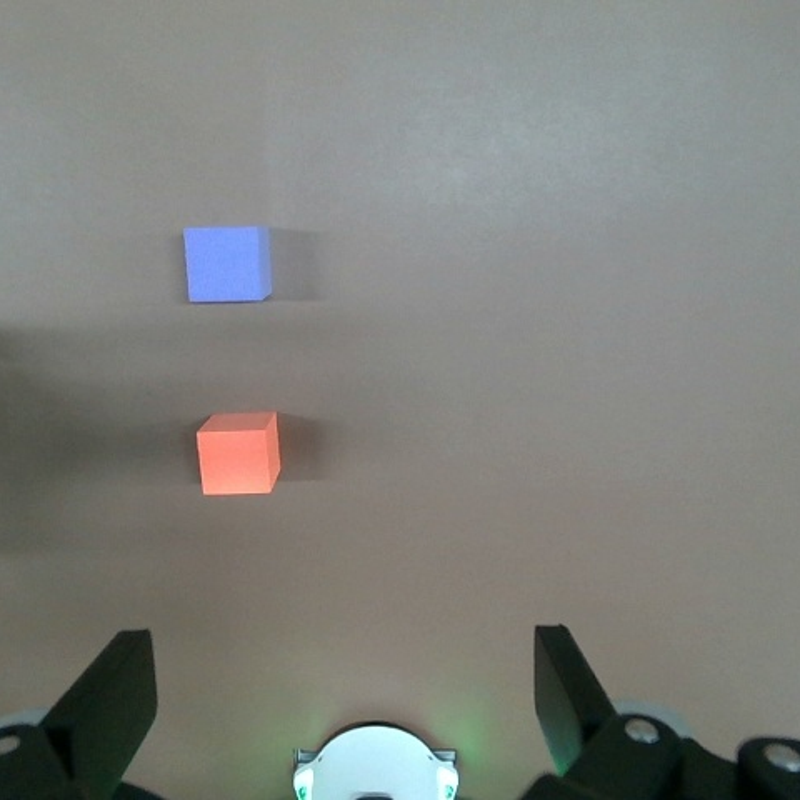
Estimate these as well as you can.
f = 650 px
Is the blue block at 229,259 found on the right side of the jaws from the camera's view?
no
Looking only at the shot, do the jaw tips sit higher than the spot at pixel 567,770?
Yes.
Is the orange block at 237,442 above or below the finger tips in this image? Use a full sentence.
The orange block at 237,442 appears above the finger tips in the image.
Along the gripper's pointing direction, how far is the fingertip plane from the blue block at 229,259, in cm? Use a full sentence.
The forward distance from the fingertips along the gripper's pointing direction to the blue block at 229,259 is 37.9 cm.
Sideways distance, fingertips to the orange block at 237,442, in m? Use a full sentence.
The side-to-side move that centers the gripper on the orange block at 237,442 is 0.117 m to the left.
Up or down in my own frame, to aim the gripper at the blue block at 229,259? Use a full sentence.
To aim directly at the blue block at 229,259, the end effector must shift, in its own frame, up.
